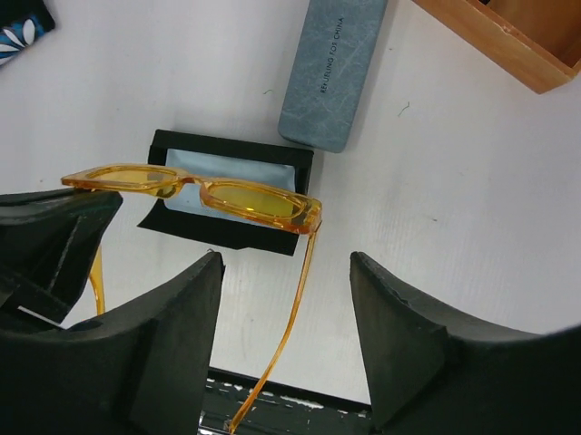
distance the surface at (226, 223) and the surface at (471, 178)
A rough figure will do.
I'd say 245 mm.
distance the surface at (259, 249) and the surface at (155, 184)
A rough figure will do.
I'd say 154 mm.
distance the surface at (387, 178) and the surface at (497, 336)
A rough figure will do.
I'd say 300 mm.
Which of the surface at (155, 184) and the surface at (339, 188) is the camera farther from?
The surface at (339, 188) is farther.
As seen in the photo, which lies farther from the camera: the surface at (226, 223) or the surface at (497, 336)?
The surface at (226, 223) is further.
